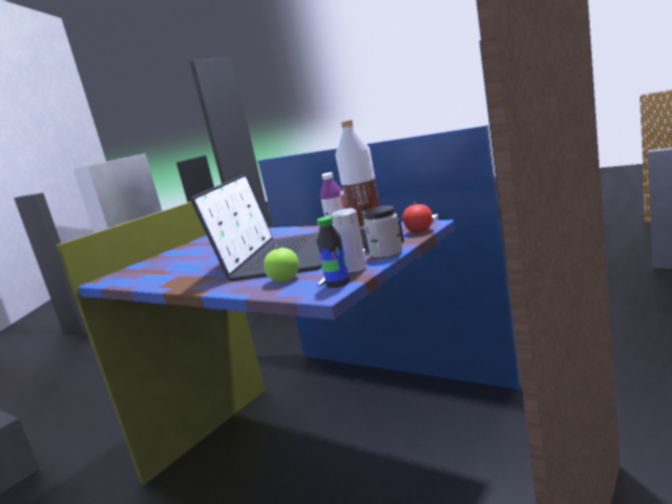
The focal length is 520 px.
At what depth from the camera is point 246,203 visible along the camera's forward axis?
1.47 meters

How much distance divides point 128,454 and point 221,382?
0.41 metres

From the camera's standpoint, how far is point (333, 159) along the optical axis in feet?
6.30

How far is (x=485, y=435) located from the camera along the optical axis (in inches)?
62.78

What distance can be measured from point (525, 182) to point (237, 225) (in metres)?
0.83

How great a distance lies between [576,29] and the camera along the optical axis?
0.99m

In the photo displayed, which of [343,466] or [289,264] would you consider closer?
[289,264]

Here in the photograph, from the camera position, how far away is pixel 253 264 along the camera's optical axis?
4.335ft

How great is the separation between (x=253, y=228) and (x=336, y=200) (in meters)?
0.25

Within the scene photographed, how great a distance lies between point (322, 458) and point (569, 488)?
87.9 cm

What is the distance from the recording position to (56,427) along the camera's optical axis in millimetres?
2191

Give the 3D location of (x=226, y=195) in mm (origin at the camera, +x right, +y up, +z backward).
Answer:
(-289, 148, -1369)

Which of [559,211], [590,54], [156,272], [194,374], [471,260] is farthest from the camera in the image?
[194,374]

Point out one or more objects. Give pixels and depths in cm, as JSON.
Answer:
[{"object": "laptop", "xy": [246, 232], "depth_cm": 141.0}, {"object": "bottle", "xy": [332, 254], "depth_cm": 103.6}, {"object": "can", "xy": [350, 238], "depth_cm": 109.8}, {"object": "jar", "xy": [382, 232], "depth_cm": 116.1}]

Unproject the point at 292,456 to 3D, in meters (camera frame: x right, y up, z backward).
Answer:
(-0.141, -0.662, -1.686)

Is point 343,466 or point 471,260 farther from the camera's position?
point 471,260

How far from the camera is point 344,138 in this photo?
131.0 centimetres

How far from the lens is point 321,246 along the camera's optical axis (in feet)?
3.40
